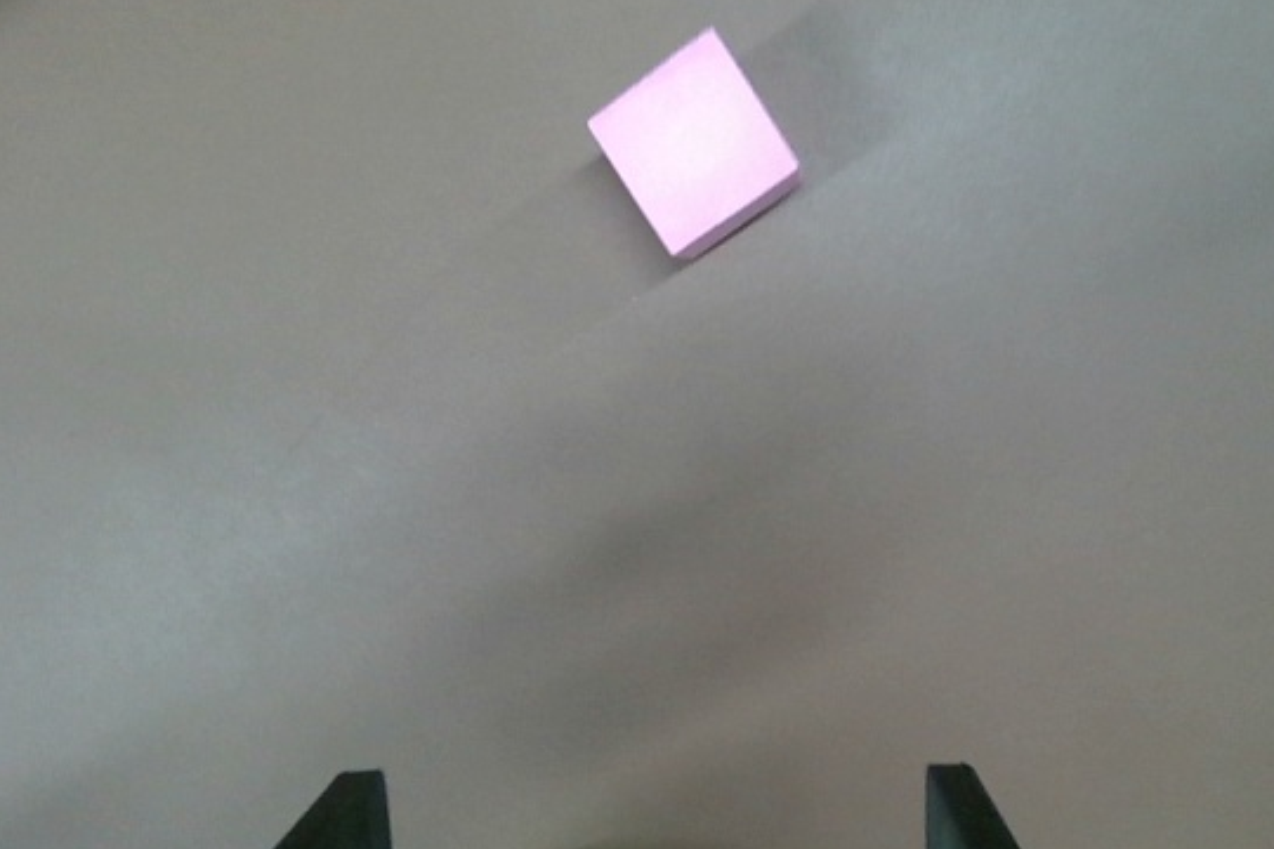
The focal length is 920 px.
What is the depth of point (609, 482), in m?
0.431
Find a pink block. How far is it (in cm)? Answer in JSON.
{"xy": [701, 159], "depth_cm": 34.4}
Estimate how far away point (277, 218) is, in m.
0.421
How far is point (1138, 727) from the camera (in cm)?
42.9
